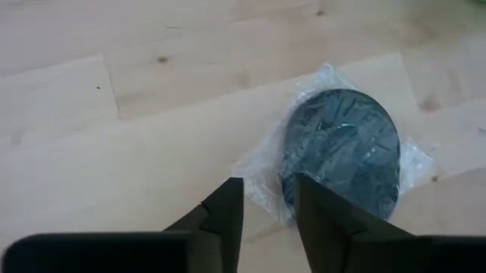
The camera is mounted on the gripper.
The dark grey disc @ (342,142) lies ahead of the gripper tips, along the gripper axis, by 5.0 cm.
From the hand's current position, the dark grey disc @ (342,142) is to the right.
